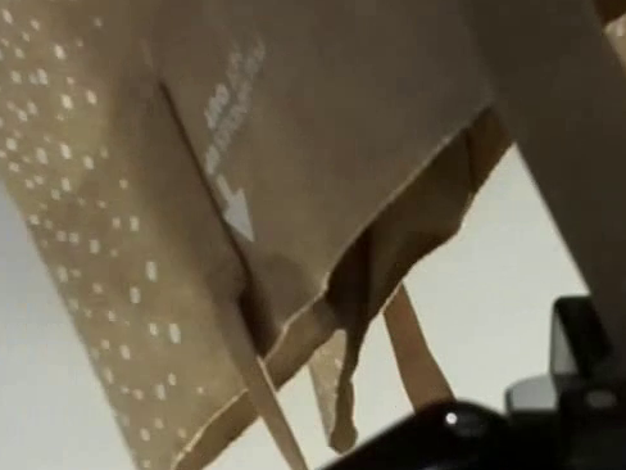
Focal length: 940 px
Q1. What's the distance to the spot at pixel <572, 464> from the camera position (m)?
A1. 0.104 m

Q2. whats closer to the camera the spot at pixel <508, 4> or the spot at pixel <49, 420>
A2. The spot at pixel <508, 4>

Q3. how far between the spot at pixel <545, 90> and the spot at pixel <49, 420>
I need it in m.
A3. 0.590 m

